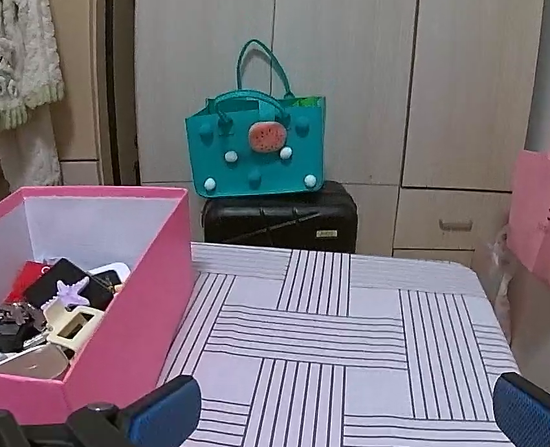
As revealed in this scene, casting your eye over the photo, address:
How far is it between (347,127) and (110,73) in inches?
23.90

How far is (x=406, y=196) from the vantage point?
1.30 meters

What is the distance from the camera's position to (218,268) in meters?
0.55

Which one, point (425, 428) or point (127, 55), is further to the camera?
point (127, 55)

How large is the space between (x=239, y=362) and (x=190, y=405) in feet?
0.96

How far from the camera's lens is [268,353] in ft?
1.36

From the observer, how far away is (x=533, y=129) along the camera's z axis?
120.3 cm

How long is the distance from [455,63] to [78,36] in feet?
3.42

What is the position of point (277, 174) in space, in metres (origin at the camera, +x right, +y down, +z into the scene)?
(0.004, -0.112, 1.099)

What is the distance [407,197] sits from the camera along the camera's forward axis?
51.12 inches

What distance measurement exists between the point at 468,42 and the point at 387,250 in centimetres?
63.3

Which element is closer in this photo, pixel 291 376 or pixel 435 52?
pixel 291 376

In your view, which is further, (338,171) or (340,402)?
(338,171)

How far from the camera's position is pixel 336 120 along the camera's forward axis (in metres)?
1.22

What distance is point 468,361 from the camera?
1.310ft

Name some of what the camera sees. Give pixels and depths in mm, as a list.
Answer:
- striped tablecloth (352, 341): 429 mm

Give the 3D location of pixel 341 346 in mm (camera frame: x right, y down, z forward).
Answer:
(59, 111, 424)

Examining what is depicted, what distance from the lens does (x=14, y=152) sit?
49.78 inches
